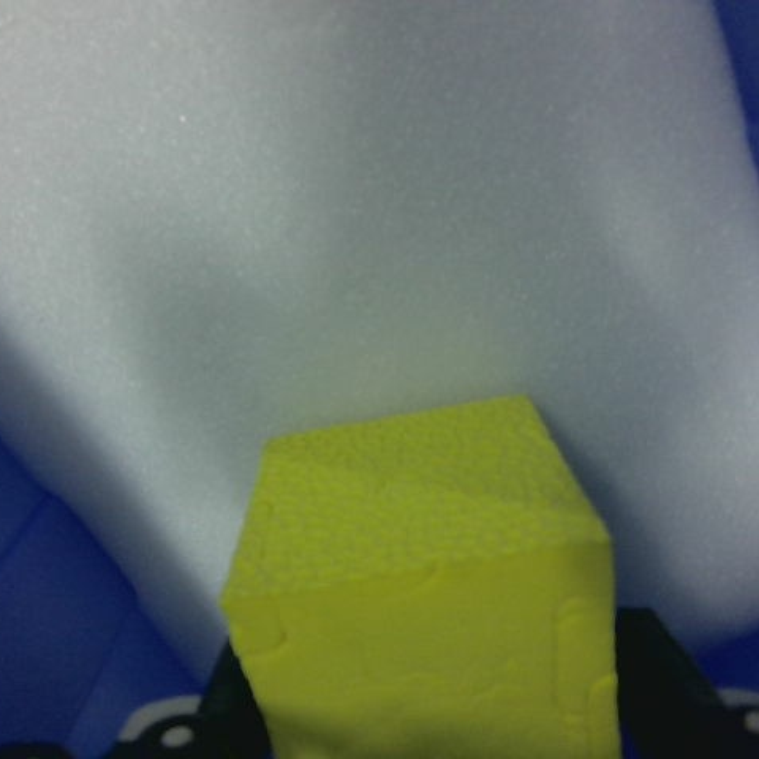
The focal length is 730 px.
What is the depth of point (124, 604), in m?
0.173
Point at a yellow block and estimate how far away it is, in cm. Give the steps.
Pixel: (421, 536)
Endpoints: (224, 591), (613, 576)
Apparent size = √((613 − 224)² + (591 − 576)²) = 389 px
Real size ≈ 5.8 cm
Distance from the camera = focal length × real size / apparent size = 730 × 5.8 / 389 = 10.9 cm
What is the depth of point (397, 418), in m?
0.161
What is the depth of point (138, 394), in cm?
15.8
